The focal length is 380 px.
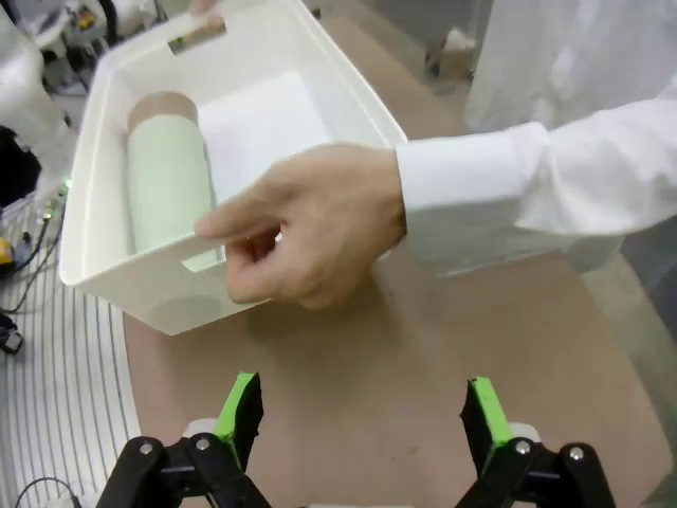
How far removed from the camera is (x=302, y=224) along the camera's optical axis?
0.759 feet

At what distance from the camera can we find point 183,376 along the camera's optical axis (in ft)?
1.39

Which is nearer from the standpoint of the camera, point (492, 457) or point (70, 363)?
point (492, 457)

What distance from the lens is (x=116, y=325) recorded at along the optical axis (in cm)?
61.0

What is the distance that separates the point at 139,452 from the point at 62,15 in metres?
3.09

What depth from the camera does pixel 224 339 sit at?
1.463 ft

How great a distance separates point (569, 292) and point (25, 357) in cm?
96.6

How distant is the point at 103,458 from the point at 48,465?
13.7 centimetres

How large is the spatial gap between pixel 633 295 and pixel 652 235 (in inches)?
18.20

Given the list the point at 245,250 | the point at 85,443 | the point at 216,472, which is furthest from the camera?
the point at 85,443

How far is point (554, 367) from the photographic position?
0.40m

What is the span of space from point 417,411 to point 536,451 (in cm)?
32.5

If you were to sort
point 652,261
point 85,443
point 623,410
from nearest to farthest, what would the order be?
point 623,410
point 85,443
point 652,261

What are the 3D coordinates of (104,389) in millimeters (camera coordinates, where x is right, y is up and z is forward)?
(-403, -218, 547)

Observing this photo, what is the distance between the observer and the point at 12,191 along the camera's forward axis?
151.6cm

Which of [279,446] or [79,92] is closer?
[279,446]

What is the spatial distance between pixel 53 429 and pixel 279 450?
478 millimetres

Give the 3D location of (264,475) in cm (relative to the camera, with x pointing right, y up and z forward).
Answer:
(-7.9, -22.6, 36.0)

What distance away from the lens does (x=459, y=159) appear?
0.22 meters

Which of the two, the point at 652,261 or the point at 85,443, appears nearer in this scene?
the point at 85,443

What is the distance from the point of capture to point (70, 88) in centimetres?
179.0

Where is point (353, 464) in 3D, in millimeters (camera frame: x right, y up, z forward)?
(15, -210, 364)

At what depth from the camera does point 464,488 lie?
13.39 inches
